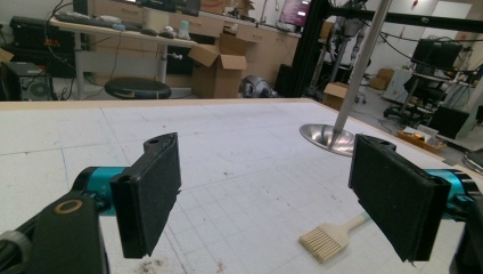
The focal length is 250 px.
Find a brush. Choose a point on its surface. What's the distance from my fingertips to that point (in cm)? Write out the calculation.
Where the fingertips would meet: pixel (264, 150), depth ≈ 11.2 cm
Brush: pixel (332, 236), depth ≈ 25.5 cm
Forward = object depth - fingertip depth = 25.5 - 11.2 = 14.3 cm
Right of the fingertips ≈ 8.4 cm
Down from the fingertips ≈ 9.9 cm
Distance = √(forward² + right² + down²) = √(14.3² + 8.4² + 9.9²) = 19.3 cm
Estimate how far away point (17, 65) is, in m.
1.44
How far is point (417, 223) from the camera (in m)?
0.07
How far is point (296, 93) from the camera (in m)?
1.64
